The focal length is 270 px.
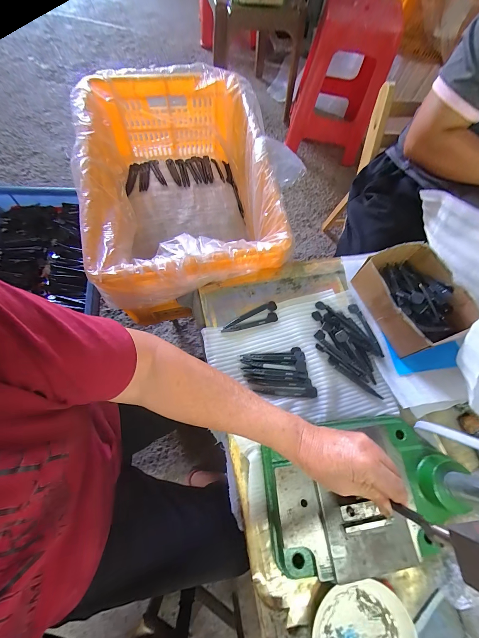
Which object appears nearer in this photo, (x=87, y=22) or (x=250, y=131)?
(x=250, y=131)

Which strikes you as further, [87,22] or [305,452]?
[87,22]

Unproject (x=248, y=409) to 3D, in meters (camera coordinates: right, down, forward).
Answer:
(0.009, 0.098, 0.288)

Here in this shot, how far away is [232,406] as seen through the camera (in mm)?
286

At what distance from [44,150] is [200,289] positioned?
3.699ft

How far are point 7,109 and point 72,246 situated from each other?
94.3 centimetres

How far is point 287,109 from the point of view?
4.138 ft

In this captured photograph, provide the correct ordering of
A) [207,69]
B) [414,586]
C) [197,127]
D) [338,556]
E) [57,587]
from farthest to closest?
1. [197,127]
2. [207,69]
3. [414,586]
4. [338,556]
5. [57,587]

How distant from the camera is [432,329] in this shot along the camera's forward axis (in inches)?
16.05

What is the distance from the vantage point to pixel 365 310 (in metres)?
0.452

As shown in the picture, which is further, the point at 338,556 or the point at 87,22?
the point at 87,22

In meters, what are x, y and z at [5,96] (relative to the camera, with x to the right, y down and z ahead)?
(-0.927, -0.882, 1.051)

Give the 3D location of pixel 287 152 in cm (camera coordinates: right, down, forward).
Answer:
(11.3, -39.3, 62.4)

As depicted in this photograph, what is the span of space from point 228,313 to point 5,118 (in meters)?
1.346

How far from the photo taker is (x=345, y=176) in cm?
121.5

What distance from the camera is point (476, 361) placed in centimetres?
33.8

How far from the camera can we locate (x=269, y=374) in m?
0.400

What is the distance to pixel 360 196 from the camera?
2.365 feet

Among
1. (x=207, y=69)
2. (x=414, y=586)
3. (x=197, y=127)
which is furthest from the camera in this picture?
(x=197, y=127)

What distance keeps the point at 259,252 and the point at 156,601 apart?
2.239ft

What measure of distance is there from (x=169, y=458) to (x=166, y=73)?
982mm

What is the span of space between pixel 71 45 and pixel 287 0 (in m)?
0.967

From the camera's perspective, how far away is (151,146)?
26.39 inches
